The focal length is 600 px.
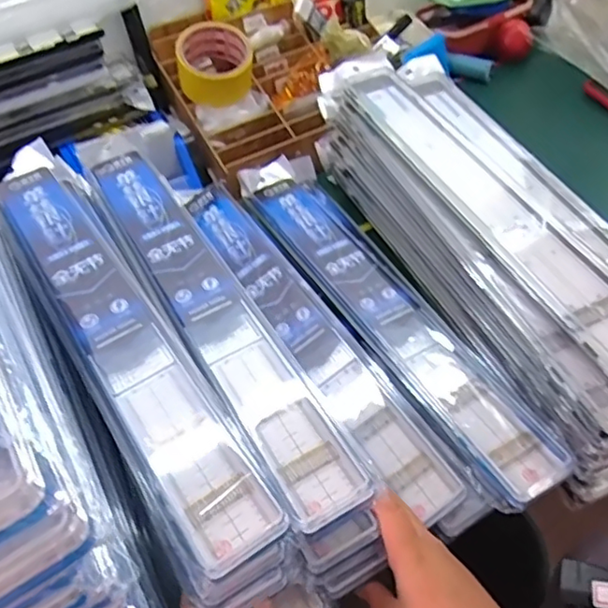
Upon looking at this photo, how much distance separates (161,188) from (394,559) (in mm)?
395

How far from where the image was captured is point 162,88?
761 millimetres

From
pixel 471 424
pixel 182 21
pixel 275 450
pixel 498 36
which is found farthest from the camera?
pixel 498 36

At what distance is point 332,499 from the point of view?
0.38 meters

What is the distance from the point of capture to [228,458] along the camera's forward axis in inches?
14.75

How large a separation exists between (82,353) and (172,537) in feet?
0.49

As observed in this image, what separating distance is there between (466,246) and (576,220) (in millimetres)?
105

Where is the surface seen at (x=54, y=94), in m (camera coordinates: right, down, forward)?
(-0.285, -0.239, 0.682)

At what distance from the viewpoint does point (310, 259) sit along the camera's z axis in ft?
1.96

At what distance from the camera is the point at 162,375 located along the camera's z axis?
0.42 m

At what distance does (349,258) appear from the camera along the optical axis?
598 mm

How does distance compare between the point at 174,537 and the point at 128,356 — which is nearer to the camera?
the point at 174,537

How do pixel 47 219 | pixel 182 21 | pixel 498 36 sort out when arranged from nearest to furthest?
pixel 47 219 < pixel 182 21 < pixel 498 36

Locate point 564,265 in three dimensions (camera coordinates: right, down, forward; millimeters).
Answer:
(200, -30, 457)

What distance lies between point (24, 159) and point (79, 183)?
0.182ft

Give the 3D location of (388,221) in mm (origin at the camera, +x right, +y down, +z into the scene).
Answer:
(88, -86, 617)

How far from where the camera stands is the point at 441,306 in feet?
1.84

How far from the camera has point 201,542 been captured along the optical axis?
1.118 feet

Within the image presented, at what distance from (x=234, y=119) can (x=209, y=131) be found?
3.3 centimetres

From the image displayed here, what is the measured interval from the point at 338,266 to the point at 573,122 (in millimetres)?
440

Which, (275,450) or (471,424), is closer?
(275,450)

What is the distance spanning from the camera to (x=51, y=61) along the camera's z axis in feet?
2.19

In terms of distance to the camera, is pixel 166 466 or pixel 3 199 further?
pixel 3 199
